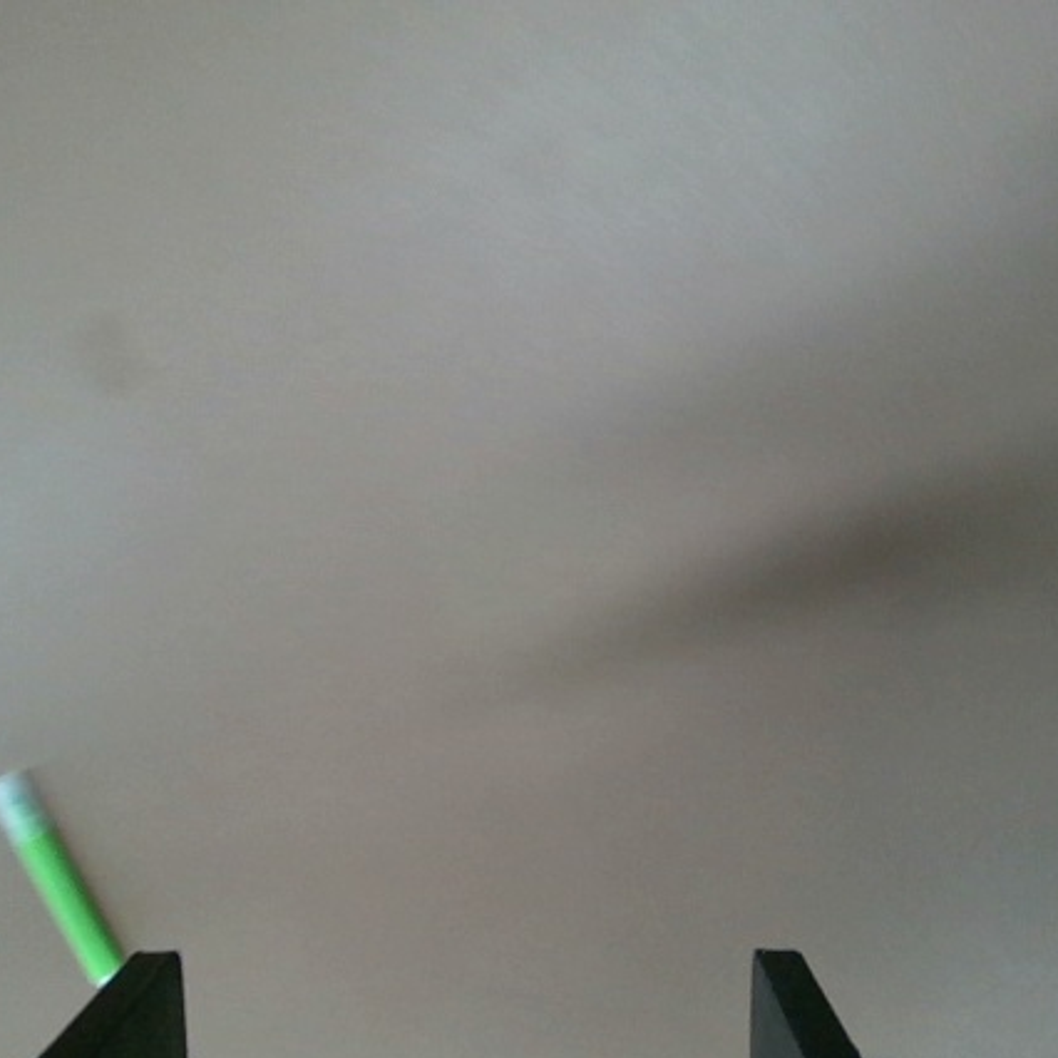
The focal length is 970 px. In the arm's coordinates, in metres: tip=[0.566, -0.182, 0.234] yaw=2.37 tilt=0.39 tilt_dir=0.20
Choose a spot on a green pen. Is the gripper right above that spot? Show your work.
Green pen: at (13, 800)
Going straight down, the gripper lands at: (642, 526)
Offset right in the image ≈ -0.329 m
Offset up in the image ≈ -0.171 m
Image right, in the arm's axes = (cos(yaw), sin(yaw)) = (cos(2.37), sin(2.37)) = (-0.717, 0.697)
Image up, in the arm's axes = (-sin(yaw), cos(yaw)) = (-0.697, -0.717)
Move = offset right × image right + offset up × image up = -0.329 × (-0.717, 0.697) + (-0.171) × (-0.697, -0.717) = (0.355, -0.107) m
New position = tip + move = (0.566, -0.182) + (0.355, -0.107) = (0.921, -0.289) m
Length of the move = √(0.355² + (-0.107)²) = 0.371 m
Lined up (within 0.02 m)? 0.371 ≥ 0.02, so no
